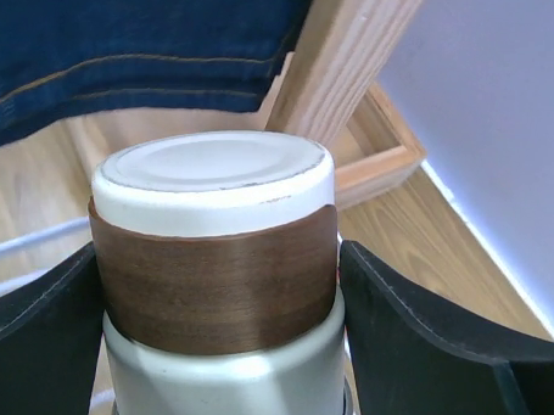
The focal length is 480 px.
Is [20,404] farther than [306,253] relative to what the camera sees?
No

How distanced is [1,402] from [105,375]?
0.796 feet

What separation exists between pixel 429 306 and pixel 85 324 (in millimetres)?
81

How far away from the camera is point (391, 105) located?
0.388m

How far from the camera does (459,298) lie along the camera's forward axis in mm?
385

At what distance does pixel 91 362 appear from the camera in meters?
0.124

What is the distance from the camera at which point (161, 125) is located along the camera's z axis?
0.383m

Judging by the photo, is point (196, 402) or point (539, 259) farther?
point (539, 259)

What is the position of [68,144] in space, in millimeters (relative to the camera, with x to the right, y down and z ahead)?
(-163, -50, 363)

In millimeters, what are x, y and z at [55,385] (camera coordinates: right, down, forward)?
(-47, 38, 100)

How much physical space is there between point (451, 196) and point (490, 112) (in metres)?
0.085

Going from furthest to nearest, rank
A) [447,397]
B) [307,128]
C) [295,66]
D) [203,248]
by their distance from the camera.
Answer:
[307,128]
[295,66]
[203,248]
[447,397]

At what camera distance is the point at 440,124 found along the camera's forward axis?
0.416 m

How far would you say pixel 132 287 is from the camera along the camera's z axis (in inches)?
4.20

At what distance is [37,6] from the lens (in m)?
0.150

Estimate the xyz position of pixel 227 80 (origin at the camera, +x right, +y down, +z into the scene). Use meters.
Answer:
(-0.026, -0.067, 0.248)

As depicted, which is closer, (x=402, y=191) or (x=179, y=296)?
(x=179, y=296)

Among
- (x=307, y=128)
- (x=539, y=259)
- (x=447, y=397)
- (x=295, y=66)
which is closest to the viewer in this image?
(x=447, y=397)

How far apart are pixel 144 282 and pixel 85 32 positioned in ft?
0.384

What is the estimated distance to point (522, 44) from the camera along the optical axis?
1.082 feet

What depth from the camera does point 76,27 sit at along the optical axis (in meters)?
0.168

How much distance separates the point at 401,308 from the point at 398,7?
147mm

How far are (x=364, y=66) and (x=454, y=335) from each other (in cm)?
17.5
